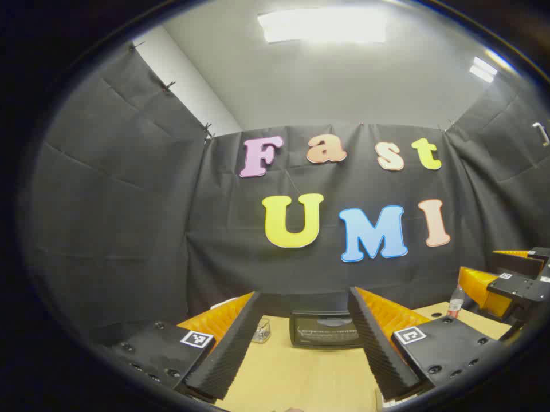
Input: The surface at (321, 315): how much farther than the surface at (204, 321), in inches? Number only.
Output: 16.0
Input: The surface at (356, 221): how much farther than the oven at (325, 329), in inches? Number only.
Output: 17.6
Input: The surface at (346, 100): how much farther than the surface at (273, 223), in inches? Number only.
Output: 42.0
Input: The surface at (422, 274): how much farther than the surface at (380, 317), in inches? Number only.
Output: 24.0
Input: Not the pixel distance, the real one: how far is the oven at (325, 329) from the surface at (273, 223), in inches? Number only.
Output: 27.5
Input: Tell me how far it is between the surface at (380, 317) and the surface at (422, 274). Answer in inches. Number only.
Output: 39.9
